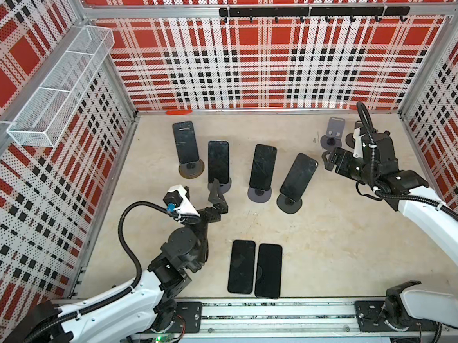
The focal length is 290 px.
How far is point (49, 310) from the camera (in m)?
0.454
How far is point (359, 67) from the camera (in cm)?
112.6
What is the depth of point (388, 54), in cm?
107.0
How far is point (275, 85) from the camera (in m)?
1.209
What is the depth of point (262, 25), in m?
0.976
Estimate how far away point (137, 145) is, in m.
1.137
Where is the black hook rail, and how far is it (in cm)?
(250, 12), 89.6 cm
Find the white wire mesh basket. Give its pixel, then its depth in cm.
(38, 119), 69.5 cm
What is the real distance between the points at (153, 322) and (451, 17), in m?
1.200
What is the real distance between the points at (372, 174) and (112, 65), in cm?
97.3
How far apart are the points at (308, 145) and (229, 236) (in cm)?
46.5
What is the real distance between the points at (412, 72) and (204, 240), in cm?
99.4
